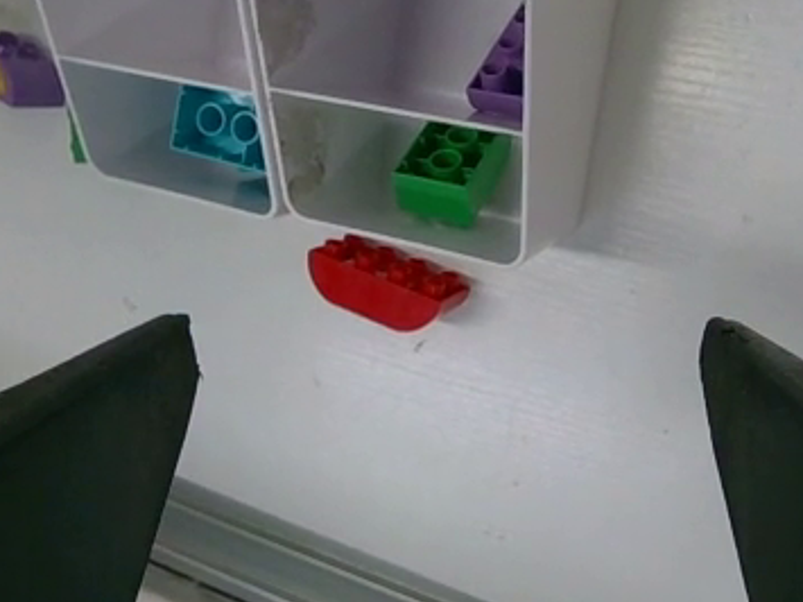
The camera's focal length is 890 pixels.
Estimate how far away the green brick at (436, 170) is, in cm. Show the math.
Actual size ≈ 3.8 cm
Edge pixels: (401, 162), (496, 184)
Apparent size = √((496 − 401)² + (184 − 162)²) = 98 px
Depth = focal length × actual size ÷ apparent size = 890 × 3.8 ÷ 98 = 34.5 cm
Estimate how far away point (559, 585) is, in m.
0.38
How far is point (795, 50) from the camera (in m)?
0.32
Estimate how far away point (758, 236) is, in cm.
33.4
